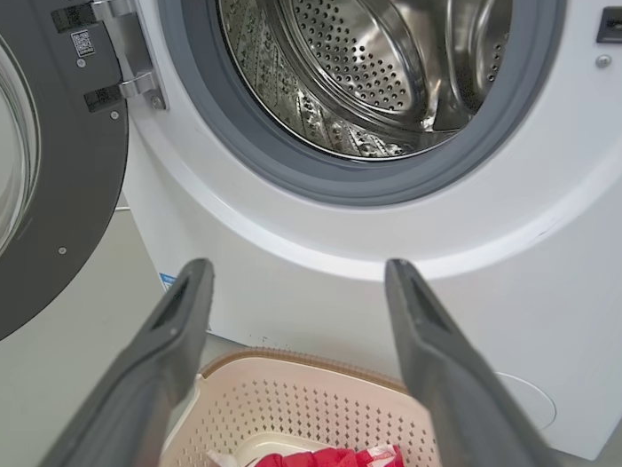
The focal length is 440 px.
1. Can you measure the basket at <295, 360> to the drum at <366, 47>, in mm?
529 mm
2. Distance from camera: which is greater, the basket at <295, 360> or the washing machine door at <80, 153>?
the basket
3. Estimate the distance between the camera and the drum at <366, 47>. In mm, please.
749 mm
4. Going by depth from the camera, is pixel <367, 27> the nearer one relative to pixel <49, 209>? Write 1 for yes and 0 for no.
0
5. What distance separates pixel <537, 331> from the camera, in mm?
429 mm
